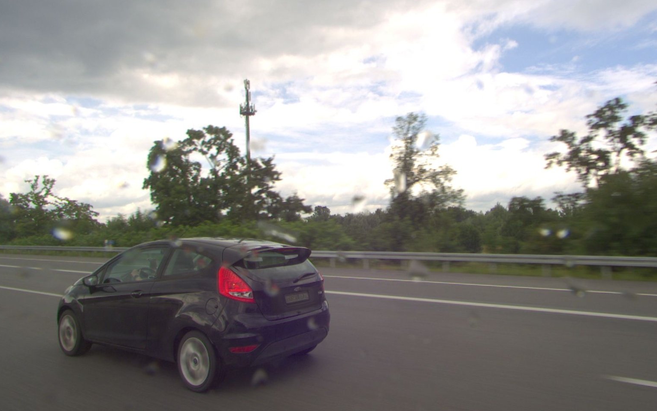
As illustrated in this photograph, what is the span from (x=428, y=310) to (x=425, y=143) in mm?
33615

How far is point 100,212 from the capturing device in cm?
7464

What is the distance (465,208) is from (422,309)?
34084mm

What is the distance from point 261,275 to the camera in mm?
4427

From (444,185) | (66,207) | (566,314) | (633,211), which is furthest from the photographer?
(66,207)

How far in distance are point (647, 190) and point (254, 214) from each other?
90.5 feet

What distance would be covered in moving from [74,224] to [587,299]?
2546 inches

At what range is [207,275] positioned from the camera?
15.9ft

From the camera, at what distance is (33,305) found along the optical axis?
953 centimetres

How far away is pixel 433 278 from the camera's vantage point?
1484 cm

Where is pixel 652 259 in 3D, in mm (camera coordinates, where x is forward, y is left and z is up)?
(15362, -12532, -1974)

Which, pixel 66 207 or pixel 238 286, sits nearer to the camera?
pixel 238 286

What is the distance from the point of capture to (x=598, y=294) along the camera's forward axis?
33.0ft

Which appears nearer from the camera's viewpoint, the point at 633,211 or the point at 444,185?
the point at 633,211

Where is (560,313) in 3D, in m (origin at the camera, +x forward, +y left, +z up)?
(7.67, -4.44, -1.98)

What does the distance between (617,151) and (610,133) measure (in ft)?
4.70

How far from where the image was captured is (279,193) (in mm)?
38936

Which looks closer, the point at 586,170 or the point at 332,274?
the point at 332,274

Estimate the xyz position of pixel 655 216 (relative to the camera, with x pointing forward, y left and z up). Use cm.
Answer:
(1536, -1260, -39)

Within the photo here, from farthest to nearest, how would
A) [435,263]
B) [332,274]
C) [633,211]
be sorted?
[435,263] → [633,211] → [332,274]

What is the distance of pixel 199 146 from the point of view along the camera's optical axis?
45590 millimetres

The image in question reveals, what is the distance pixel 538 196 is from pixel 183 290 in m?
32.9

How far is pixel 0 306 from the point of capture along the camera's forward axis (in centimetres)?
949
